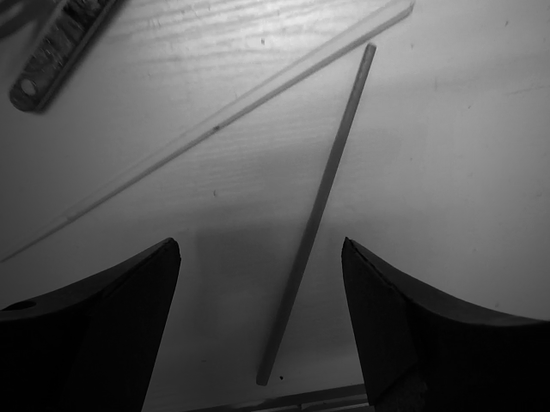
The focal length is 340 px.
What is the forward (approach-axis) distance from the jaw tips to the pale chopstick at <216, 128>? 0.044 metres
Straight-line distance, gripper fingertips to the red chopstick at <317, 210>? 0.037 metres
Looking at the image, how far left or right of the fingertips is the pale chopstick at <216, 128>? 0.021 metres left
